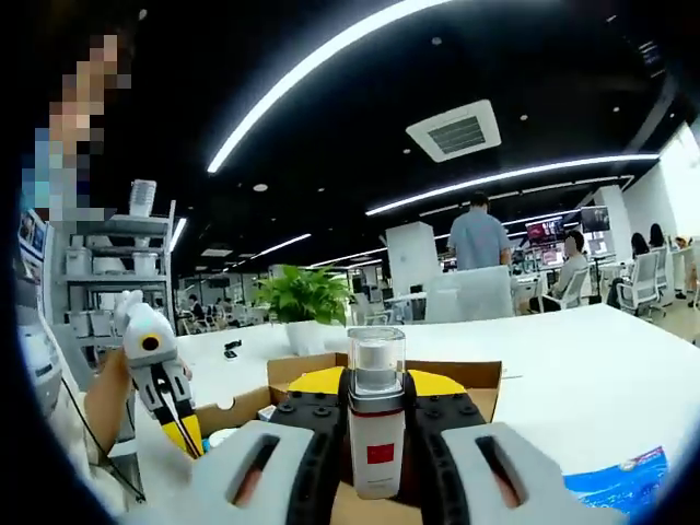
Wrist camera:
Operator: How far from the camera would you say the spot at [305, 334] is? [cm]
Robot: About 78.0 cm from the camera.
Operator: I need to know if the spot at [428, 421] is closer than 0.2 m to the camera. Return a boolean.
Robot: true
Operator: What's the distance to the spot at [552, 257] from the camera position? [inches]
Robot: It's 102.3 in away.
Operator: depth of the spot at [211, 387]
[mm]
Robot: Estimated at 435 mm.
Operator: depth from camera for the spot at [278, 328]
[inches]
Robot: That's 59.1 in.
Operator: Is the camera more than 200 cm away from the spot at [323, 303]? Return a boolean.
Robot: false
